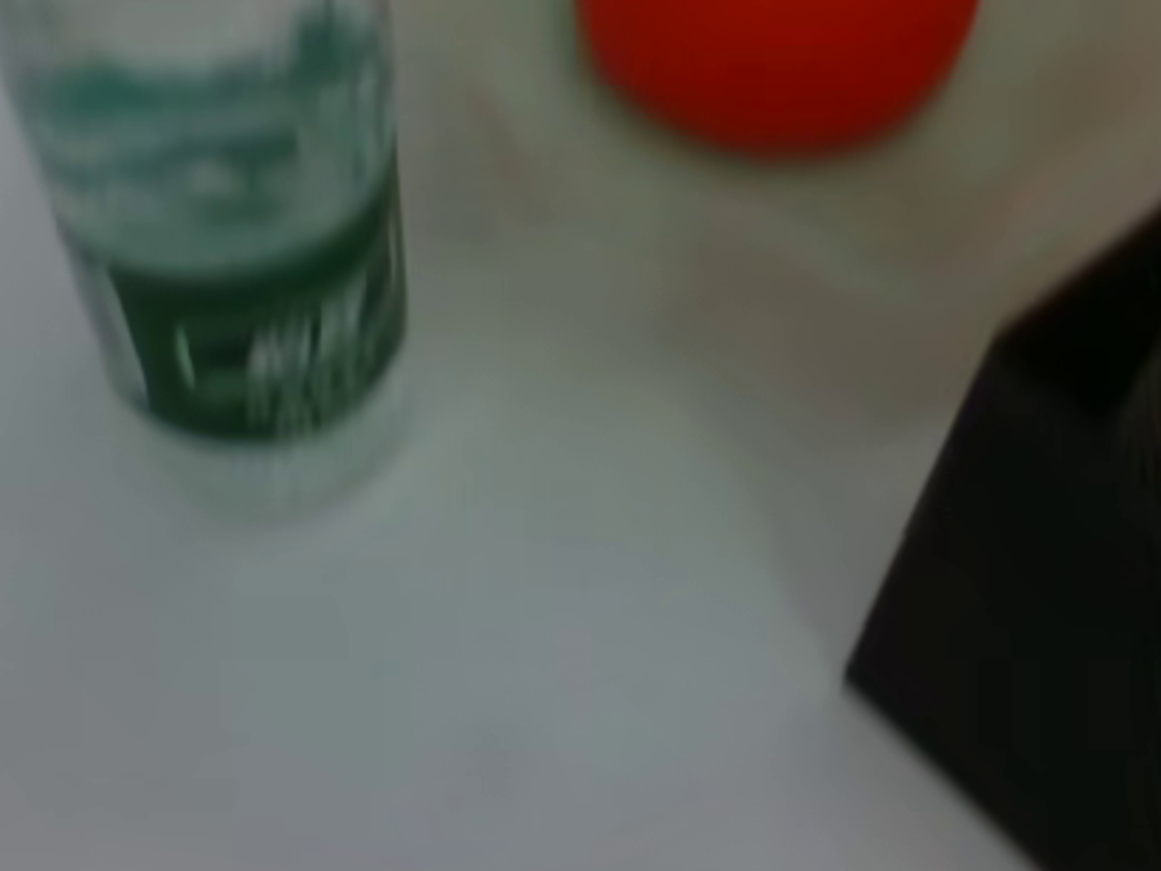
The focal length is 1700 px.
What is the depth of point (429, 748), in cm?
31.2
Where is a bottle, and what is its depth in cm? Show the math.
Pixel: (215, 207)
Opposite edges: (17, 122), (392, 99)
Size in the image = sqrt((392 - 17)^2 + (122 - 99)^2) = 376 px
True size ≈ 5.7 cm
Distance = focal length * true size / size in the image = 1700 * 5.7 / 376 = 25.8 cm
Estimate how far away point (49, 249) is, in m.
0.372
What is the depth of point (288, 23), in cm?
23.9
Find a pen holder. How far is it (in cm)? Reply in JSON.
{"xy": [1145, 658], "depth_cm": 23.3}
